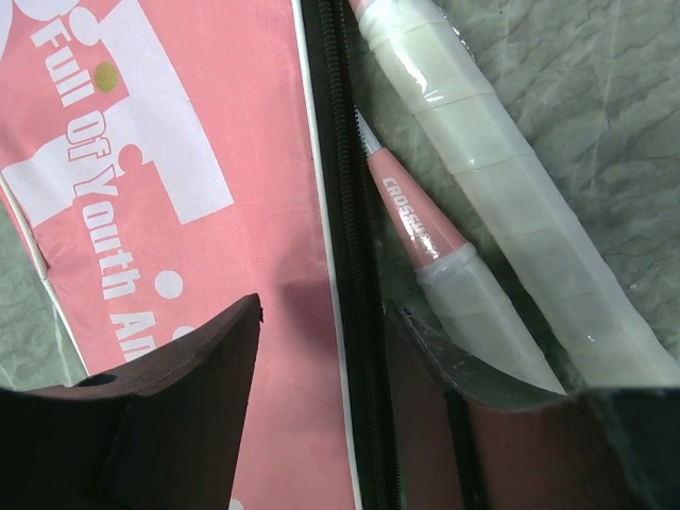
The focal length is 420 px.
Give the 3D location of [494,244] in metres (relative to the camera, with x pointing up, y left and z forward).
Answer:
(0.005, -0.060, 0.160)

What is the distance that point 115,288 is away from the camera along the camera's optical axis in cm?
17.6

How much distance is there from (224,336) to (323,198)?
59 millimetres

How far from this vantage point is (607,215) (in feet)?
0.491

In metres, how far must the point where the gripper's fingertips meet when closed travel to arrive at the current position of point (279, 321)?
0.024

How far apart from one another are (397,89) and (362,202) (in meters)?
0.040

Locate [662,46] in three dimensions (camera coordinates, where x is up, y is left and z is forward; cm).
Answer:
(7.0, -10.7, 13.6)

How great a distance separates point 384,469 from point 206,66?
167 mm

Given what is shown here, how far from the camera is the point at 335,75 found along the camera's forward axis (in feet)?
0.456

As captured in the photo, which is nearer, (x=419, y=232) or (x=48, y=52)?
(x=419, y=232)

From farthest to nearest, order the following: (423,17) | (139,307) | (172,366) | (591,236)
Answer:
1. (139,307)
2. (591,236)
3. (423,17)
4. (172,366)

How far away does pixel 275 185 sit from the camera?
6.02 inches

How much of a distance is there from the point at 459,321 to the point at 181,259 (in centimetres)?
11.0

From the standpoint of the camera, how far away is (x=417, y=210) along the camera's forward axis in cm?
14.6

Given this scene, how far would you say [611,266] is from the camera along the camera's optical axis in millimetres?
153

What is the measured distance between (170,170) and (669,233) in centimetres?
18.6

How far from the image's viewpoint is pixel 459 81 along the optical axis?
0.430ft

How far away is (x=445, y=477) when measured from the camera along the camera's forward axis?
68mm

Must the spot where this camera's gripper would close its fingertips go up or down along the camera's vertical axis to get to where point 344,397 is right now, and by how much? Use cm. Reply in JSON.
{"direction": "down", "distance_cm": 3.5}

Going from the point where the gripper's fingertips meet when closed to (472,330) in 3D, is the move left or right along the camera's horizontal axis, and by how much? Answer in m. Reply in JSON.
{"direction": "right", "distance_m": 0.053}

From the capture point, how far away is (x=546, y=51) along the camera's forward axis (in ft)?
0.470

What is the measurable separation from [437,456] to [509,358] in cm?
8.6

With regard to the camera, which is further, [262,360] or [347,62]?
[262,360]

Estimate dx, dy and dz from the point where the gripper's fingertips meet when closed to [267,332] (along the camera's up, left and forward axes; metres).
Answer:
(-0.012, 0.023, 0.016)

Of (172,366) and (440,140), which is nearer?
(172,366)

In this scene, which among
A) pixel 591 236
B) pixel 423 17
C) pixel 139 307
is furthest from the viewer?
pixel 139 307

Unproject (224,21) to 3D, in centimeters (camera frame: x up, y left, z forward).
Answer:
(8.2, 4.0, 14.4)
